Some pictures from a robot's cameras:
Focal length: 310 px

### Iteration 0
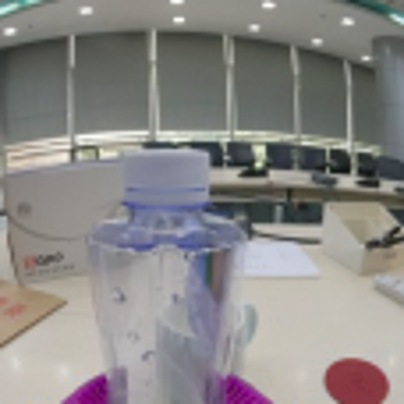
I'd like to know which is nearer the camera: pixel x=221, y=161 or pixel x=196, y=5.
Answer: pixel x=196, y=5
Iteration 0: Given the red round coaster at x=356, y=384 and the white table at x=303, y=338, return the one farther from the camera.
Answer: white table
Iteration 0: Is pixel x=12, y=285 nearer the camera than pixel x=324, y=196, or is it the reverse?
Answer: pixel x=12, y=285

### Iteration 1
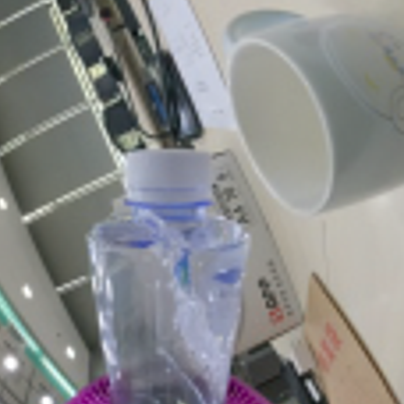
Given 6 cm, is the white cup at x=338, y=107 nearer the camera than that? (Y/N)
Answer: N.

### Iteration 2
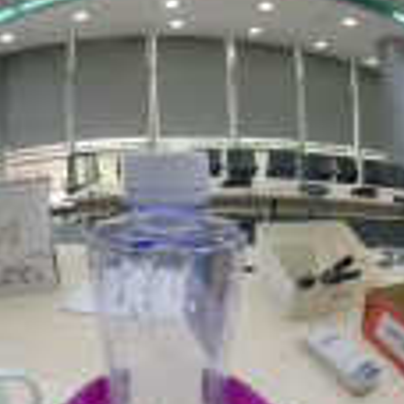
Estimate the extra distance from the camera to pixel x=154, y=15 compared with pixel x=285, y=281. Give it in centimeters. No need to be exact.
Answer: 339
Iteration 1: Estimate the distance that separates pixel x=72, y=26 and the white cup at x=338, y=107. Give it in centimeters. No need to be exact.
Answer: 572
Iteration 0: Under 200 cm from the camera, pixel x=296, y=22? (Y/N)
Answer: N.
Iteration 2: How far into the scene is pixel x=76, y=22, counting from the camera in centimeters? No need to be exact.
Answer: 369
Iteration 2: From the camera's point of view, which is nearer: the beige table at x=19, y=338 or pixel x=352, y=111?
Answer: beige table at x=19, y=338
